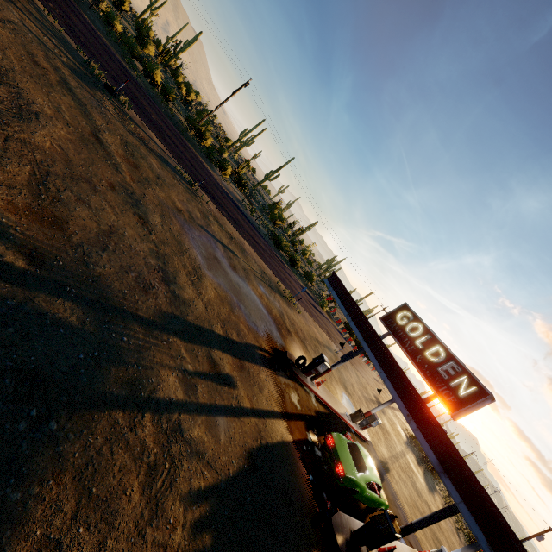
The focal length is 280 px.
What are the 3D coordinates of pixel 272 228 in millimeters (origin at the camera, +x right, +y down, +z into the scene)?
(-497, -7739, 45438)

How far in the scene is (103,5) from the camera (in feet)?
92.9

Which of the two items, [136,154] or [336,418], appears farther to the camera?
[336,418]

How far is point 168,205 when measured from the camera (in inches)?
523

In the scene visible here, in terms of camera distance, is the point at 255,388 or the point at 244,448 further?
the point at 255,388

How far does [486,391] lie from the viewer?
973 centimetres

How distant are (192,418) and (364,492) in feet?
29.4

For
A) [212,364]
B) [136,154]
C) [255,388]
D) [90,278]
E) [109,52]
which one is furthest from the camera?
[109,52]

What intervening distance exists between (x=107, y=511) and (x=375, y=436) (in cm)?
2392

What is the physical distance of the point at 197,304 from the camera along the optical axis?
10086 millimetres

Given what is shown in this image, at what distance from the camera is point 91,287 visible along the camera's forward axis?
6453 millimetres

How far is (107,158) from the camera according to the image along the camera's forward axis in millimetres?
10797

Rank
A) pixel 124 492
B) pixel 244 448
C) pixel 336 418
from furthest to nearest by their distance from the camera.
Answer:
1. pixel 336 418
2. pixel 244 448
3. pixel 124 492

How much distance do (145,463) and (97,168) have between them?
9466mm

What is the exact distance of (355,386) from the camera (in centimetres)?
2716

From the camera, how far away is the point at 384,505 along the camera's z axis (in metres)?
12.3

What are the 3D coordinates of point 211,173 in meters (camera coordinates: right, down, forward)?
(-6.36, -10.11, 27.31)

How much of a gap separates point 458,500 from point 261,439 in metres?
5.32

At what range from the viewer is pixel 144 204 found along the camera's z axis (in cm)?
1118

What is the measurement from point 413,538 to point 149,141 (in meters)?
28.1

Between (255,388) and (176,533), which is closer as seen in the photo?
(176,533)

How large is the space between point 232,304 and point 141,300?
5.64 meters

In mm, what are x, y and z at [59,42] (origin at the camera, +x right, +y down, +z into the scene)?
(-10391, -11220, 13273)
